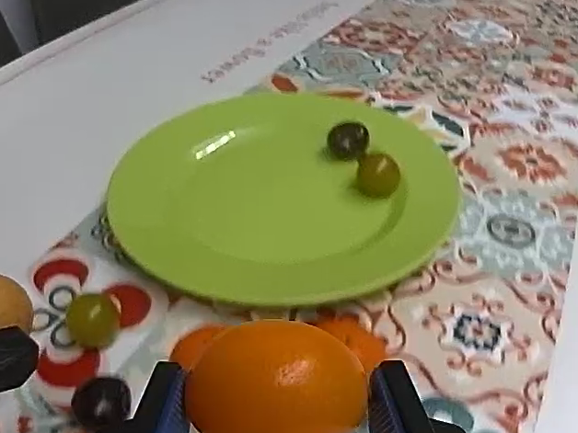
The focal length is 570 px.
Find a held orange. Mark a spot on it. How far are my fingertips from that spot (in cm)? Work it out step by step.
Where the fingertips would meet: at (284, 379), depth ≈ 12.9 cm
Held orange: at (278, 391), depth ≈ 10.6 cm
Forward = object depth - fingertip depth = 10.6 - 12.9 = -2.3 cm
Right of the fingertips ≈ -0.1 cm
Down from the fingertips ≈ -0.4 cm
Distance = √(forward² + right² + down²) = √((-2.3)² + (-0.1)² + (-0.4)²) = 2.3 cm
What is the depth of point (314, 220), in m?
0.349
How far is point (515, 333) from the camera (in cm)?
27.8
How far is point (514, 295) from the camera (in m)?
0.299
